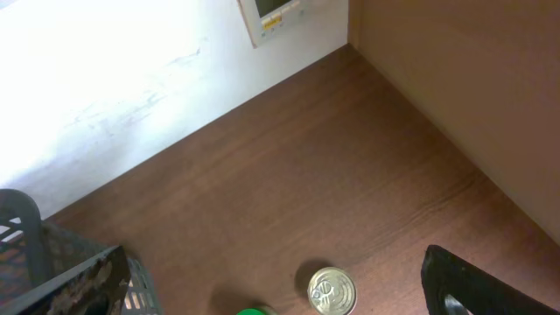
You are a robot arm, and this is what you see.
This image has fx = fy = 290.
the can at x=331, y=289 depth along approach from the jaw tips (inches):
9.7
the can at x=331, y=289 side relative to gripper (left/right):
right
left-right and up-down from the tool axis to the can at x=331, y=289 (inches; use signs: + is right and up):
3.3, -11.9
